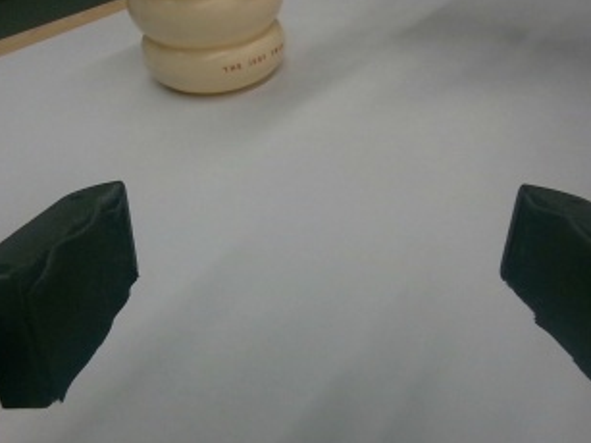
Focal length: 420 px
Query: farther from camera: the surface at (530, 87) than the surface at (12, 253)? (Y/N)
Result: Y
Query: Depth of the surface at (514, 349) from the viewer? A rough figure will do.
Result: Depth: 6 inches.
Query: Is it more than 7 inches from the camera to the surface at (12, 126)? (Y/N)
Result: Y
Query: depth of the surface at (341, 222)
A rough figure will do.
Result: 8 inches.
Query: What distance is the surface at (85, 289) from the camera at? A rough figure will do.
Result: Somewhere near 3 inches.
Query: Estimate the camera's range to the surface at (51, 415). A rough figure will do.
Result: Approximately 6 inches.
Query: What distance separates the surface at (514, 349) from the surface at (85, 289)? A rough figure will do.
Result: Roughly 6 inches in a straight line.
